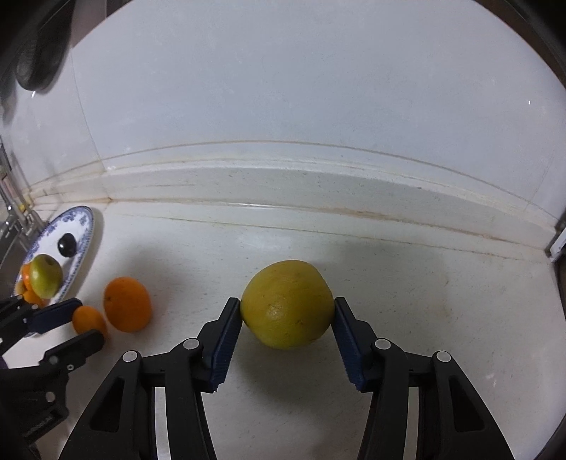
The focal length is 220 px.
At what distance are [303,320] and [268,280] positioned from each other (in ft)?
0.084

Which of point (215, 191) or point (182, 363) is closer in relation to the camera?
point (182, 363)

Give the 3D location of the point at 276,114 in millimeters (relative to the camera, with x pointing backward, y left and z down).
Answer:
(-156, 8, -106)

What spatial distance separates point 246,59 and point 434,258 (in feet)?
0.770

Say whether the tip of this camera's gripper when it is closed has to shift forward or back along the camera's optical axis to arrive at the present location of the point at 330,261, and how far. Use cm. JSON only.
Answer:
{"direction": "forward", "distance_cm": 4.2}

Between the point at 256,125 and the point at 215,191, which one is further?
the point at 215,191

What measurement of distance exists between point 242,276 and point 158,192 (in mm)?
154

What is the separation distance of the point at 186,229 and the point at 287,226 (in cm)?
9.8

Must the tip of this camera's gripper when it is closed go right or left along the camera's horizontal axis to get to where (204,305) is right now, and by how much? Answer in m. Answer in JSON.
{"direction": "left", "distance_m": 0.060}

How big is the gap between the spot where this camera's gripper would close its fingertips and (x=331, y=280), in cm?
4.6

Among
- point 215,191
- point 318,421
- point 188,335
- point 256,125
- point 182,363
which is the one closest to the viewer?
point 182,363

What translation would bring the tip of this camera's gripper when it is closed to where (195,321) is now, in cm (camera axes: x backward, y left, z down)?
(-0.8, 6.5, 1.9)

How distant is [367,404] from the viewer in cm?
10.0

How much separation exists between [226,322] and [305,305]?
0.037 meters

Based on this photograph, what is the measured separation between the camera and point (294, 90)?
139 millimetres

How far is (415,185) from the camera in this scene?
0.552 feet

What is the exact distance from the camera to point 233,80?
136mm

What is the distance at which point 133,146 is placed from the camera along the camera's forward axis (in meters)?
0.188

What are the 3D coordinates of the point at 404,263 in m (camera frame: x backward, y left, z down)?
(-0.168, -0.101, 0.018)

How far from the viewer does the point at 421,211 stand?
0.605 ft

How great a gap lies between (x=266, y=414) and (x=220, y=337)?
0.215 feet

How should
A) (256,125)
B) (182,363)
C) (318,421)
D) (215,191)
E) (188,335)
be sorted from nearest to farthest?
(182,363) < (318,421) < (188,335) < (256,125) < (215,191)

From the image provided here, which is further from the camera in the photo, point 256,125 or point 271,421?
point 256,125

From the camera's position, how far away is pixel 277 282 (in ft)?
0.332

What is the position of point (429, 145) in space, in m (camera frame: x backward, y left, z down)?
(-0.148, -0.127, -0.086)

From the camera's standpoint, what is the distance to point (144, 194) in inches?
8.81

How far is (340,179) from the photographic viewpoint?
180mm
